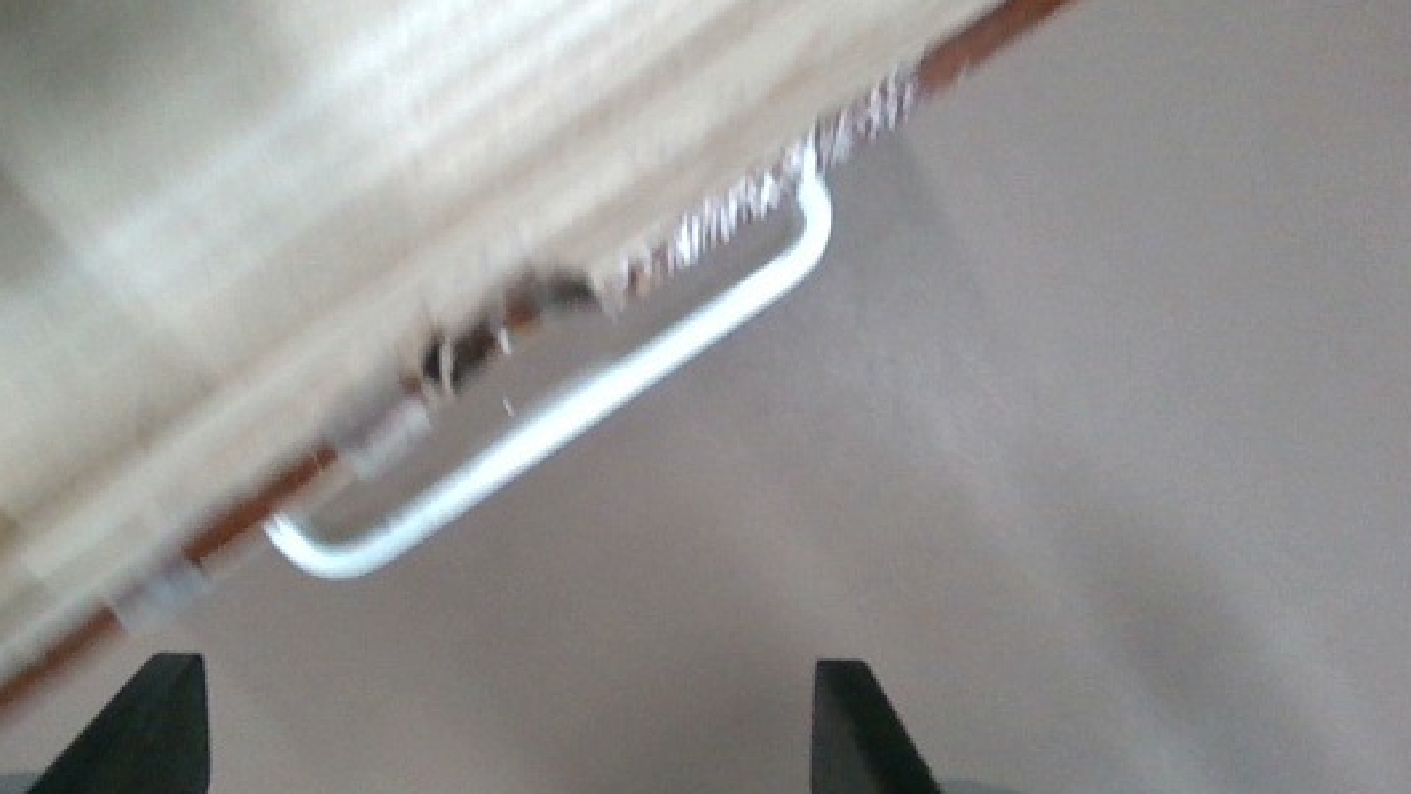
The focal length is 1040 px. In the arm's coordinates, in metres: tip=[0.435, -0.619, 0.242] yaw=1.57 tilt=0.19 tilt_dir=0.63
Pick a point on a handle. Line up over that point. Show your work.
Handle: pixel (581, 403)
Spot straight below the gripper: (490, 467)
Error right in the picture ≈ 0.024 m
Error up in the picture ≈ 0.016 m
Picture right, in the arm's axes = (cos(yaw), sin(yaw)) = (cos(1.57), sin(1.57)) = (0.001, 1.000)
Picture up, in the arm's axes = (-sin(yaw), cos(yaw)) = (-1.000, 0.001)
Move = error right × picture right + error up × picture up = 0.024 × (0.001, 1.000) + 0.016 × (-1.000, 0.001) = (-0.016, 0.024) m
Target = tip + move = (0.435, -0.619) + (-0.016, 0.024) = (0.419, -0.595) m
Length of the move = √((-0.016)² + 0.024²) = 0.029 m
Lined up before the move (within 0.02 m)? 0.029 ≥ 0.02, so no
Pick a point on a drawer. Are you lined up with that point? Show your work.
Drawer: pixel (296, 43)
Spot straight below the gripper: (490, 467)
Error right in the picture ≈ -0.044 m
Error up in the picture ≈ 0.107 m
Picture right, in the arm's axes = (cos(yaw), sin(yaw)) = (cos(1.57), sin(1.57)) = (0.001, 1.000)
Picture up, in the arm's axes = (-sin(yaw), cos(yaw)) = (-1.000, 0.001)
Move = error right × picture right + error up × picture up = -0.044 × (0.001, 1.000) + 0.107 × (-1.000, 0.001) = (-0.107, -0.044) m
Target = tip + move = (0.435, -0.619) + (-0.107, -0.044) = (0.328, -0.663) m
Length of the move = √((-0.107)² + (-0.044)²) = 0.116 m
Lined up (within 0.02 m)? 0.116 ≥ 0.02, so no
